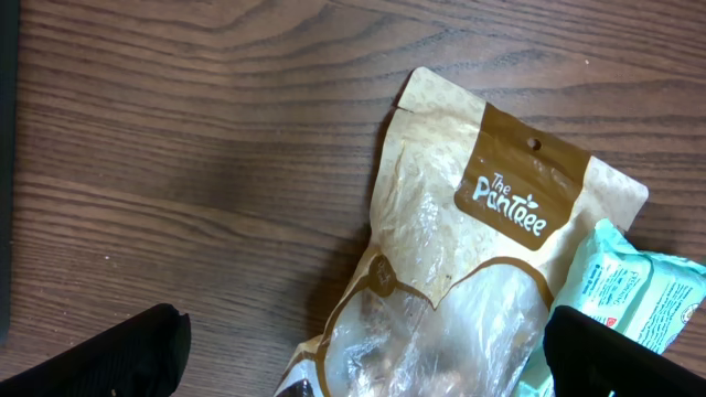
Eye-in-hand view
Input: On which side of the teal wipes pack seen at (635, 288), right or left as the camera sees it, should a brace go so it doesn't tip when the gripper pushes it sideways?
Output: right
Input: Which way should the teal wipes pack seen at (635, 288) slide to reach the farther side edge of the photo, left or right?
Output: left
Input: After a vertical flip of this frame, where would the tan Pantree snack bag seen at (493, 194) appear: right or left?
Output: right
